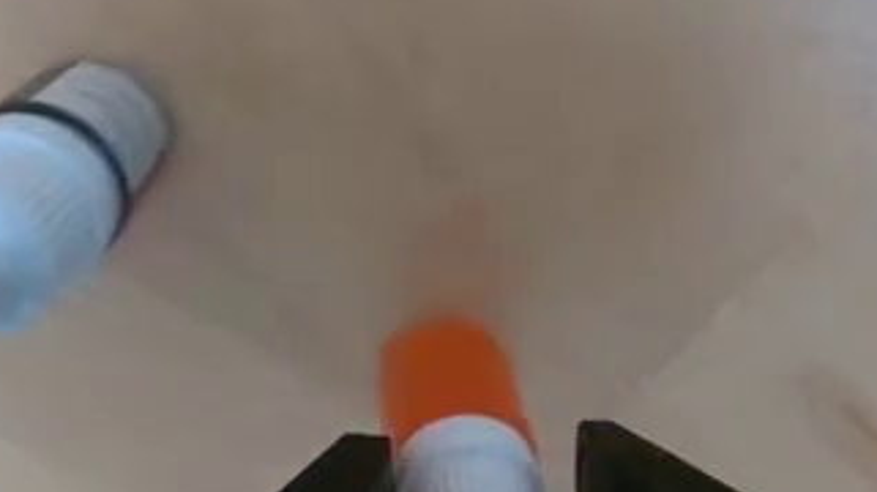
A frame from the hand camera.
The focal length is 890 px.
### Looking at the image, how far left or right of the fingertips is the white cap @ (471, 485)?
0.003 m to the left

